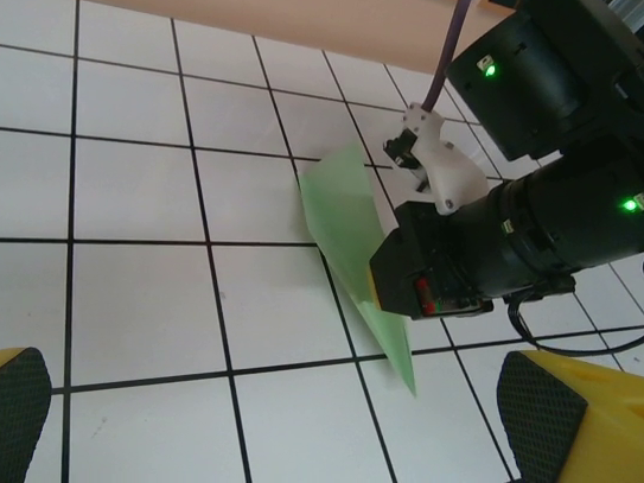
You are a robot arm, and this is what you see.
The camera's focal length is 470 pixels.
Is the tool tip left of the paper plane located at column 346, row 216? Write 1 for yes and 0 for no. 1
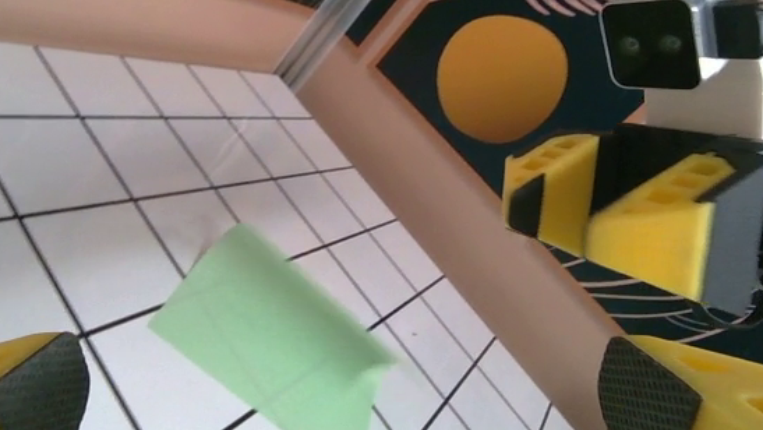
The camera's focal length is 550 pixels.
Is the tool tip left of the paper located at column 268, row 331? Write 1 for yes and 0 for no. 0
